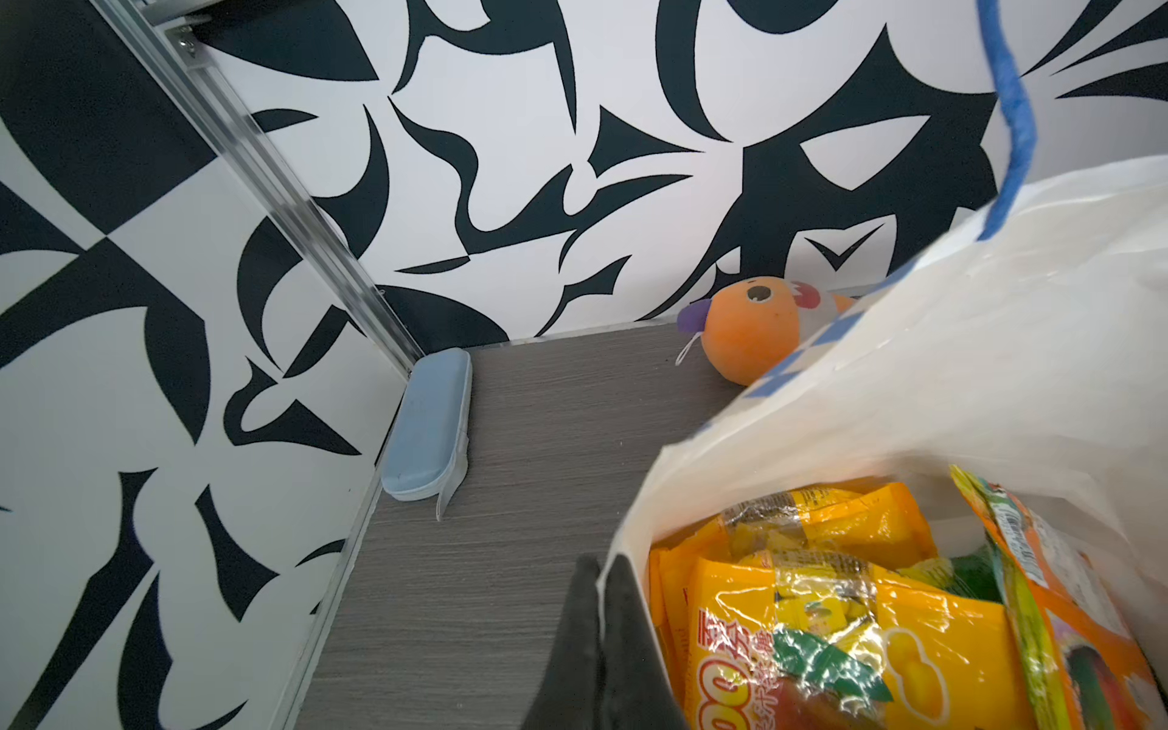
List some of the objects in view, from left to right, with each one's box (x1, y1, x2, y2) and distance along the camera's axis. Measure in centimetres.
- light blue case: [381, 349, 472, 520], 42.8 cm
- orange plush toy: [678, 277, 853, 386], 36.7 cm

